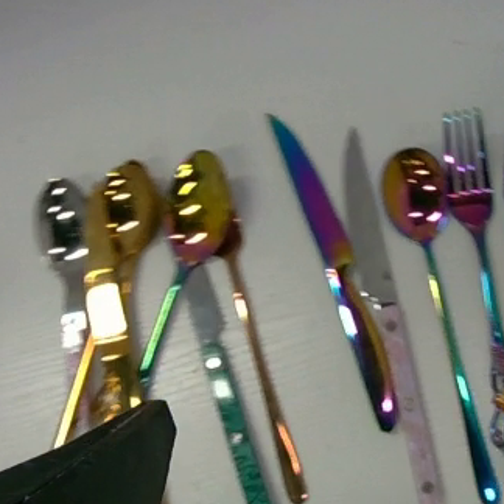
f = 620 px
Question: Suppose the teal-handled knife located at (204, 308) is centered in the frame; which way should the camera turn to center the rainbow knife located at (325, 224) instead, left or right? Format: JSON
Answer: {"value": "right"}

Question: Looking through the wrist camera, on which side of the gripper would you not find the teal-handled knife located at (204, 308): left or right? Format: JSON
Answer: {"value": "right"}

